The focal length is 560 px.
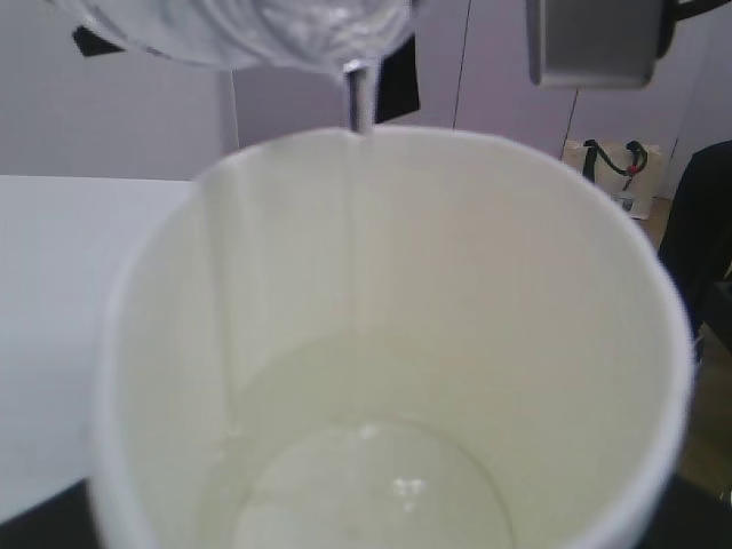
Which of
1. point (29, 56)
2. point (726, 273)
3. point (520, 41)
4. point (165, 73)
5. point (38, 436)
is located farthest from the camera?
point (520, 41)

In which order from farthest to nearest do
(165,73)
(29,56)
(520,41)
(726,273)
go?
(520,41)
(165,73)
(29,56)
(726,273)

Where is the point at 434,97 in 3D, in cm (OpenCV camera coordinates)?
(22.6, -52.7, 187.8)

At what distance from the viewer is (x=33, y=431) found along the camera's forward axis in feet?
0.84

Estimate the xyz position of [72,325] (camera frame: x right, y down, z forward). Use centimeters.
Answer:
(-16.5, 3.9, 31.9)

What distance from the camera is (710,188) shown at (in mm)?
1095

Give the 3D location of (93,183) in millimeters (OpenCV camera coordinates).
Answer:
(-225, -60, 467)

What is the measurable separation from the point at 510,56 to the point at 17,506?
1.86 meters

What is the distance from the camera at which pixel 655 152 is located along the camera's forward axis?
2063 mm

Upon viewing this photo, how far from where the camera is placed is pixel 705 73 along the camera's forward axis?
1.95 m

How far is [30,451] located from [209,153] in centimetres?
150.3

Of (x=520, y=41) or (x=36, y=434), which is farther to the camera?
(x=520, y=41)

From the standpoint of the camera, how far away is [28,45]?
803 millimetres

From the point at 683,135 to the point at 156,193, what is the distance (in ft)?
6.96

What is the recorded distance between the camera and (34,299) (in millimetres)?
337

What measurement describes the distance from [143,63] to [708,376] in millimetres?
1509

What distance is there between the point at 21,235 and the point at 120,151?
2.559ft

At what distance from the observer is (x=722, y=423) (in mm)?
1294

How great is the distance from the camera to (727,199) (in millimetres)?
1062

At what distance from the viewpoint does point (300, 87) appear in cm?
193.8

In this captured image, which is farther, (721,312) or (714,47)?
(714,47)

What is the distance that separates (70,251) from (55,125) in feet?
2.05

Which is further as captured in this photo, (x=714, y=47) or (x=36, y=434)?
(x=714, y=47)
